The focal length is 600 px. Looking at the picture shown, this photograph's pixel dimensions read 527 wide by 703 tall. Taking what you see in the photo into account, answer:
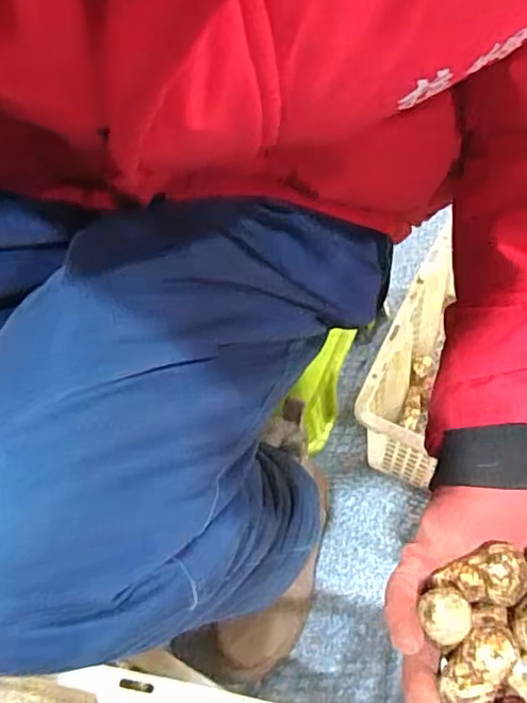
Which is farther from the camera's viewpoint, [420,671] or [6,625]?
[420,671]

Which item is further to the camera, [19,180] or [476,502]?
[19,180]

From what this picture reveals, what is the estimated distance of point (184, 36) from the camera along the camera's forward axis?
0.463 ft

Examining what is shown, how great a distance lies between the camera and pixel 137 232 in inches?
13.02

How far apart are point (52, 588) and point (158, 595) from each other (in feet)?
0.155

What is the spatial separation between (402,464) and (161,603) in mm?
470

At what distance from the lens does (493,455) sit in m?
0.298

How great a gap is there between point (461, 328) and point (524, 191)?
0.079 metres

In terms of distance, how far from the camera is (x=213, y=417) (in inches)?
11.49

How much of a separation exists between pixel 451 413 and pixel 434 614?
0.106 metres

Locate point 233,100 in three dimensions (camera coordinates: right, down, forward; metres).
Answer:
(-0.008, -0.075, 0.192)

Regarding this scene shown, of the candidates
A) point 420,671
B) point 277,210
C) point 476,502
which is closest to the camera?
point 420,671

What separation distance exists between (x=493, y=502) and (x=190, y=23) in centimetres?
25.1

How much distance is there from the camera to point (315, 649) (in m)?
0.631

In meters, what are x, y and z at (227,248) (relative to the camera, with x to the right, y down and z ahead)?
(-0.018, -0.053, 0.328)

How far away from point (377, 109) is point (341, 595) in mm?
567

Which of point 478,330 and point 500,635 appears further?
point 478,330

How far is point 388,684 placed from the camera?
60.1cm

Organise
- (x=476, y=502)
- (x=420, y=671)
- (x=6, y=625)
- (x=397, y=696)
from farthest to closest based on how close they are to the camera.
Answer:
(x=397, y=696), (x=476, y=502), (x=420, y=671), (x=6, y=625)

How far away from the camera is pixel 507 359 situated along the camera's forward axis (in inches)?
11.57

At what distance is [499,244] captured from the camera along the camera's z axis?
0.325 metres

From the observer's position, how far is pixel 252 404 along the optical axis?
0.316 m

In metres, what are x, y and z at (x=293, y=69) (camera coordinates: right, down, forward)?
(0.010, -0.086, 0.195)
